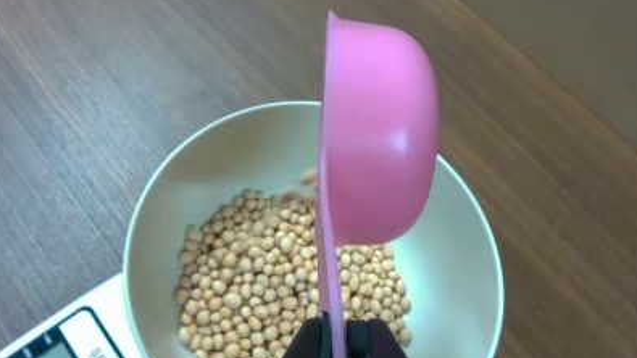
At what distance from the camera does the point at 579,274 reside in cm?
37.2

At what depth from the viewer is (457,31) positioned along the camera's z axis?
485 millimetres

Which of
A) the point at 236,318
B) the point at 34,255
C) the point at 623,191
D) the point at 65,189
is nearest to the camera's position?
the point at 236,318

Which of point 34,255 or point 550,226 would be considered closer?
point 34,255

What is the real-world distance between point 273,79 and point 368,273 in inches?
7.43

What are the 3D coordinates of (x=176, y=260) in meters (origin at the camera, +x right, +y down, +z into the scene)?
(-0.071, 0.041, 0.269)

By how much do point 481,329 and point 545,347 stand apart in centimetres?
13.3

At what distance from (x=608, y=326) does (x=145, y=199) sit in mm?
316

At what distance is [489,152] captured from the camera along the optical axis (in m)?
0.414

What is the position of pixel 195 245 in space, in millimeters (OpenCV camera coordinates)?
(-63, 34, 277)

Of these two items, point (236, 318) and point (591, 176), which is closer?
point (236, 318)

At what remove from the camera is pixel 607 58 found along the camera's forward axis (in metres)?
0.427

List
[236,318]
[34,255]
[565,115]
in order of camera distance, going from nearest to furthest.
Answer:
[236,318], [34,255], [565,115]

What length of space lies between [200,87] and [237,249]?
0.530 feet

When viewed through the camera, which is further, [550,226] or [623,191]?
[623,191]

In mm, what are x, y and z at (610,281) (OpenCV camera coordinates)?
(214, 75, 373)

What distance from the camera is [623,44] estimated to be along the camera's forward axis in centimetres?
41.1

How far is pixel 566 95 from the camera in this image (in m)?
0.468

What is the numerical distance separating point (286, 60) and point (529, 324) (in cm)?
26.8

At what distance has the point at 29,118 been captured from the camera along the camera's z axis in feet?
1.167

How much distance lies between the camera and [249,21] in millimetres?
440

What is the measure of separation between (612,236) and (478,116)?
139mm

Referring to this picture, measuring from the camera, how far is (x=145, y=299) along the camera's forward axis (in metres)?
0.228
